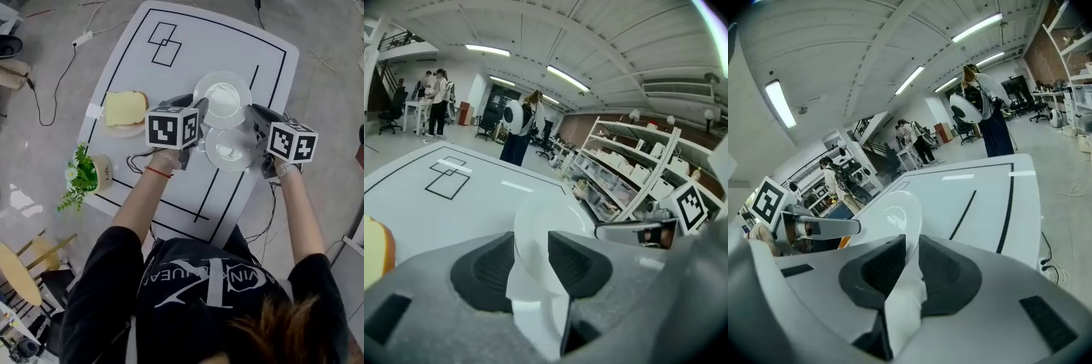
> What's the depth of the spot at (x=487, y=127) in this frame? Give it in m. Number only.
3.01
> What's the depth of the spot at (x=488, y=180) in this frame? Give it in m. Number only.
0.26
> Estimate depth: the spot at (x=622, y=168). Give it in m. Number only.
1.71
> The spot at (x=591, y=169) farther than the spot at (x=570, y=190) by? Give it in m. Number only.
2.03
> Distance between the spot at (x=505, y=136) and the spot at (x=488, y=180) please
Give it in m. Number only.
3.70
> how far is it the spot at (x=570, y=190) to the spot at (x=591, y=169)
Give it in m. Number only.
2.27
